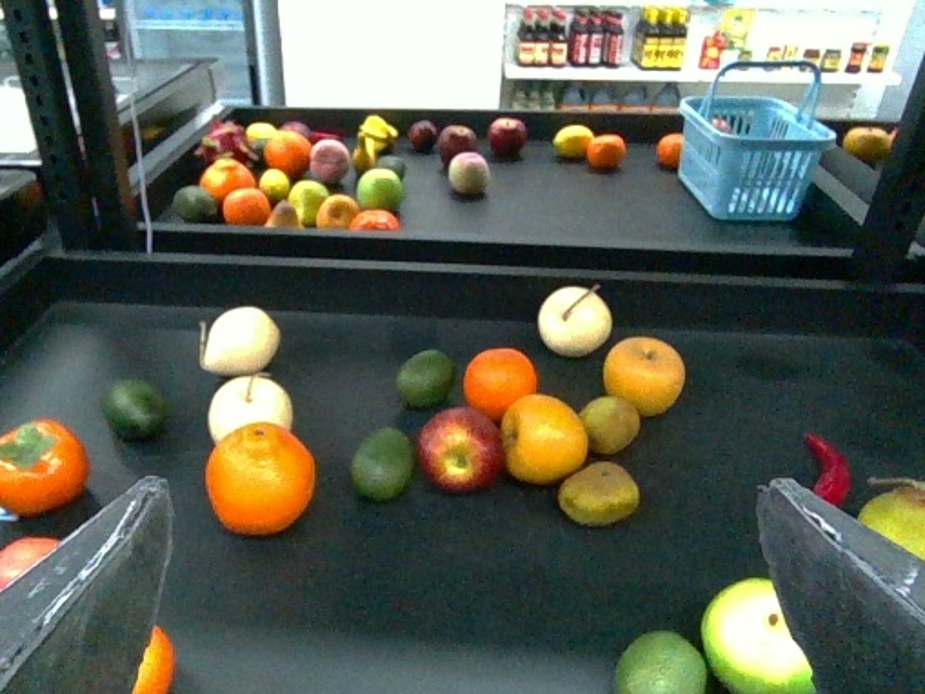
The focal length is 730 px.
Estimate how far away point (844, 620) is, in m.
0.084
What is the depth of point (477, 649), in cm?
56.0
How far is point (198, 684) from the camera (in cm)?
53.4
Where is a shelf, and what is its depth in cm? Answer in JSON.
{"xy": [418, 607], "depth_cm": 59.4}
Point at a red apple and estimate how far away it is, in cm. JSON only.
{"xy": [458, 449], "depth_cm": 68.6}
